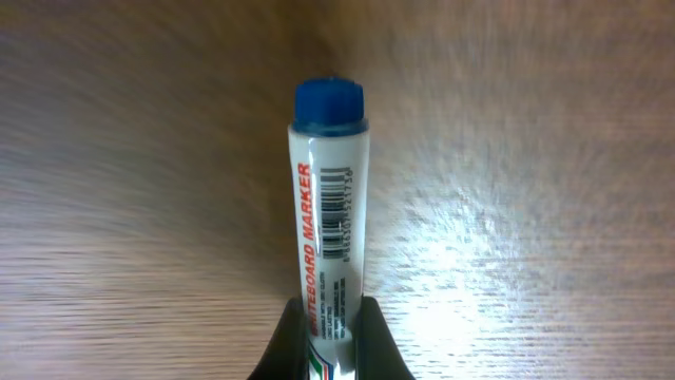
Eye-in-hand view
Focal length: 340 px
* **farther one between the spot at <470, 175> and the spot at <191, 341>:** spot at <191, 341>
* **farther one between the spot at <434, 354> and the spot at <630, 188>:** spot at <434, 354>
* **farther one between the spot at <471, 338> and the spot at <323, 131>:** spot at <471, 338>
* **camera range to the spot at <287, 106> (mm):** 80
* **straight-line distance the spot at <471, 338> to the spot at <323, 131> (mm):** 94
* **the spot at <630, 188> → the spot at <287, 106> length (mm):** 94
